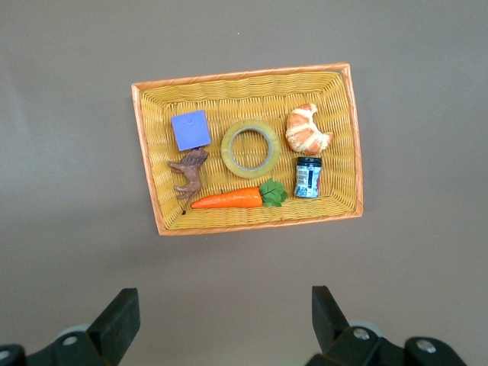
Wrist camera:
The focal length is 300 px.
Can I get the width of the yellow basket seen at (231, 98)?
Approx. 39.9 cm.
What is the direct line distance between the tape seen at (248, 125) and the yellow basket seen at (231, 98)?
Approx. 6.3 cm.
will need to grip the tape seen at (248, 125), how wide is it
Approx. 11.6 cm.
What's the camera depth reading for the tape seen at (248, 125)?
Approx. 58.1 cm.
